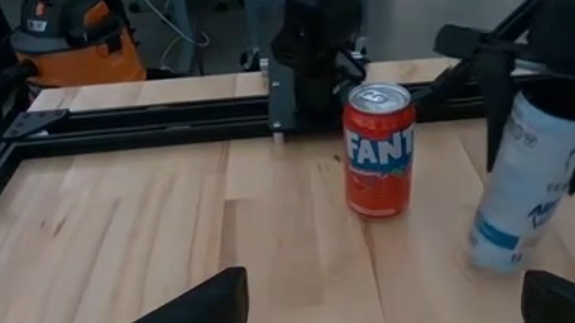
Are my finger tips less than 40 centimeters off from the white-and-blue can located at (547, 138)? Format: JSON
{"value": true}
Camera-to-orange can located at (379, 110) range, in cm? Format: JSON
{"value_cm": 41.3}
